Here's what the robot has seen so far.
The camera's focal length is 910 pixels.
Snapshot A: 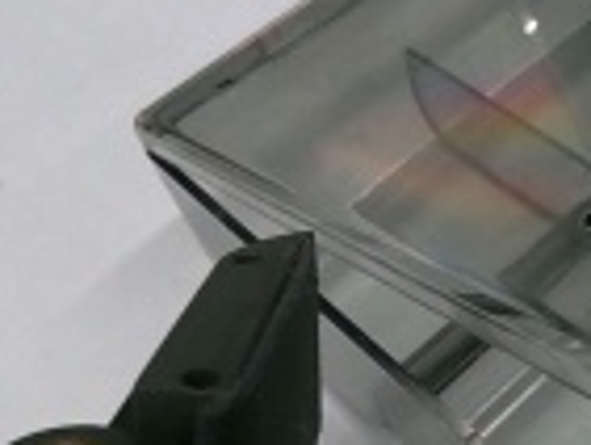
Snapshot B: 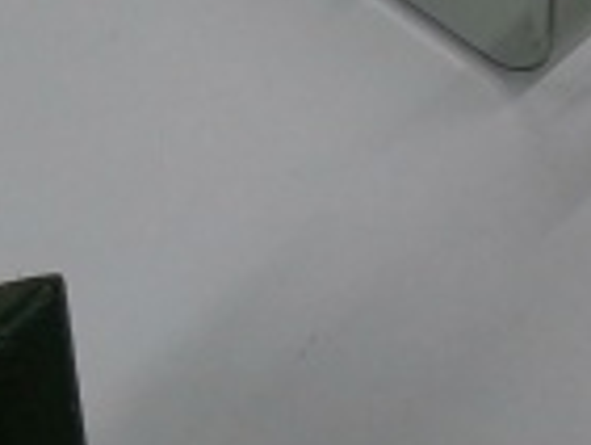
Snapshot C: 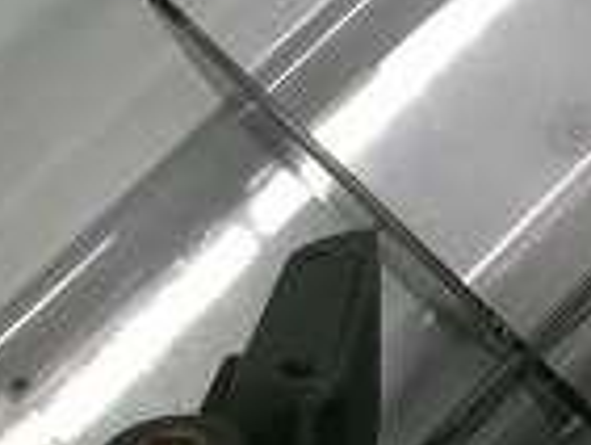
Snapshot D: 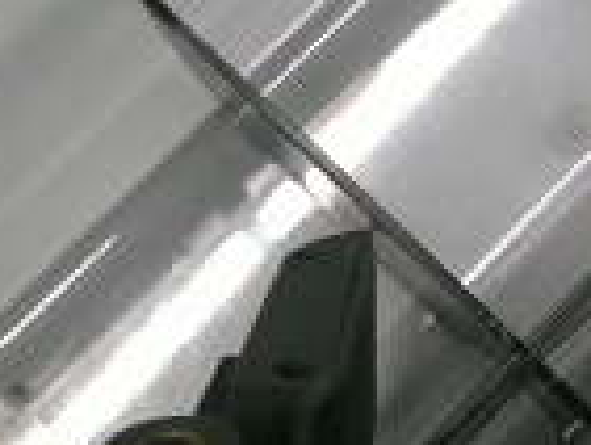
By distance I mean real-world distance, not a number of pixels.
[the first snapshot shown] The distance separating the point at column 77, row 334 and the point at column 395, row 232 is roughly 0.075m.
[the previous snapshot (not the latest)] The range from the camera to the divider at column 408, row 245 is 0.117m.
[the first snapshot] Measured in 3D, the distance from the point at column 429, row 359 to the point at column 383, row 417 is 0.016m.
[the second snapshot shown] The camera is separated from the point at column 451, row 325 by 0.160m.
